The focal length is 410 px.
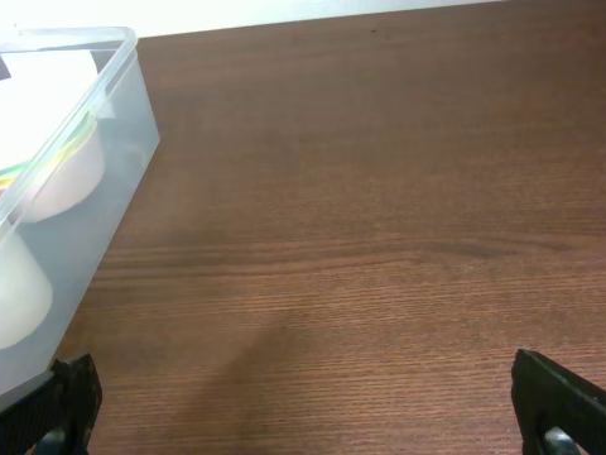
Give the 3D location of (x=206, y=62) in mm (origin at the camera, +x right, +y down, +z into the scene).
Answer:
(-117, -200, 492)

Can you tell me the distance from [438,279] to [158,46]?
1.568 feet

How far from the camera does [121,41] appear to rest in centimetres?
31.7

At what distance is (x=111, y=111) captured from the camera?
0.283 meters

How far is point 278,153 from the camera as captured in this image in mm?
361

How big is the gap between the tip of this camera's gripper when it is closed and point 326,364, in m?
0.141

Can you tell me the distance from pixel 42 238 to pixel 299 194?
0.580ft

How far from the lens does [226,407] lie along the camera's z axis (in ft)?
0.708

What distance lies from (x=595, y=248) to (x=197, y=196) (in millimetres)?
285

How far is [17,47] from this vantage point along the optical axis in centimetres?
33.2

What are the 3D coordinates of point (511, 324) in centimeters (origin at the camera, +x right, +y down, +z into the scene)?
(12.0, 5.6, 23.8)

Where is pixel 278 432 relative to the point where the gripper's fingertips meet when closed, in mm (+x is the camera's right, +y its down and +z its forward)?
(-11, 69, 111)

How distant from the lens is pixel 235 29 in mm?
554

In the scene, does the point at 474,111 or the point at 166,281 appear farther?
the point at 474,111

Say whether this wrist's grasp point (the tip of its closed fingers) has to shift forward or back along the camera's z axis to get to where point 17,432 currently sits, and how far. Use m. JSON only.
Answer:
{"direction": "back", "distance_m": 0.027}

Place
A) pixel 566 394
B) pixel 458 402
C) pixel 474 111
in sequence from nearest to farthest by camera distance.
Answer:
pixel 566 394 → pixel 458 402 → pixel 474 111

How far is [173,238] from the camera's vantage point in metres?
0.300

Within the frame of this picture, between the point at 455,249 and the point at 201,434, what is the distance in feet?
0.628

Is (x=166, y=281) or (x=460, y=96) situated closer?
(x=166, y=281)

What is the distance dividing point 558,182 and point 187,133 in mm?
321

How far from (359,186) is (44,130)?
9.80 inches

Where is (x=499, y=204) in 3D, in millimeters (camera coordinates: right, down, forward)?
(144, -17, 302)

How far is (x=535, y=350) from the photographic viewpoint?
0.226m

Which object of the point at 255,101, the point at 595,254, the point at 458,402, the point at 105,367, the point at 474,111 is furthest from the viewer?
the point at 255,101

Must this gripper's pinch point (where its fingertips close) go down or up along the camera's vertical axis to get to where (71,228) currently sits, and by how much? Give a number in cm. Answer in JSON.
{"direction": "up", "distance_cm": 3.4}

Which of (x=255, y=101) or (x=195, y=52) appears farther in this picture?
(x=195, y=52)

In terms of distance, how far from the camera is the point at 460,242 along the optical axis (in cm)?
28.0
